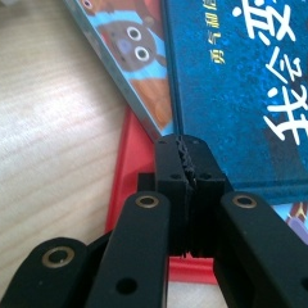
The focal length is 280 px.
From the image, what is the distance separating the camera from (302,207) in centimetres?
13.9

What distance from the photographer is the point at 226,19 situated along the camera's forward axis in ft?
0.404

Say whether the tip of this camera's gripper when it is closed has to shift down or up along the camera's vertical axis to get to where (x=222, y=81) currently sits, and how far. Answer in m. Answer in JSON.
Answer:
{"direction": "up", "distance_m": 0.036}

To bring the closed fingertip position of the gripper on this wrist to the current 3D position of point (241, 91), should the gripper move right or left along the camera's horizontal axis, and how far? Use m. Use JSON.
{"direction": "right", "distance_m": 0.029}

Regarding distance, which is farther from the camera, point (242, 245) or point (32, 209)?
point (32, 209)

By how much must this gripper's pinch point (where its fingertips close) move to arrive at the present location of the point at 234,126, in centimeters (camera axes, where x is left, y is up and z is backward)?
(-2.4, 1.8, 0.0)

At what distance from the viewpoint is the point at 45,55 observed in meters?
0.123

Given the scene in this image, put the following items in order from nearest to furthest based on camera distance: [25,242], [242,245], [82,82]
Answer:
[242,245] → [25,242] → [82,82]

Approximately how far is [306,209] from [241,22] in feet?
0.315

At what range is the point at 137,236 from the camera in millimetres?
60

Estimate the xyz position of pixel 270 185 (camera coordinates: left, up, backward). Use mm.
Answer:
(-49, -13, -117)

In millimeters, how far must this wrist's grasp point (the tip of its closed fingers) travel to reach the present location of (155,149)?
23

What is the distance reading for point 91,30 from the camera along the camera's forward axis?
0.374 ft

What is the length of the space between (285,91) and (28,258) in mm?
128

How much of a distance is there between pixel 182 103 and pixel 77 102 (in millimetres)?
49

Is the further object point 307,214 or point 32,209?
point 307,214

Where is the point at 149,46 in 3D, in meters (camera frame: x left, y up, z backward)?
(0.002, 0.047, -0.121)

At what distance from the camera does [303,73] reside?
0.477ft

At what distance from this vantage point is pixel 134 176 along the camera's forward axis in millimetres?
117

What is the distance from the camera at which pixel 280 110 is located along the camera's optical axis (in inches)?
5.05

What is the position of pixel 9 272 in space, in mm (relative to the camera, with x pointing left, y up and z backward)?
(53, -44, -101)

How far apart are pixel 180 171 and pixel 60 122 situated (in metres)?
0.064

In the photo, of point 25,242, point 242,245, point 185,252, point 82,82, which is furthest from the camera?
point 82,82

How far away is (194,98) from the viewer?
10.5 cm

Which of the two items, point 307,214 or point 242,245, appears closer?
point 242,245

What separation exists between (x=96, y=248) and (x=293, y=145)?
102mm
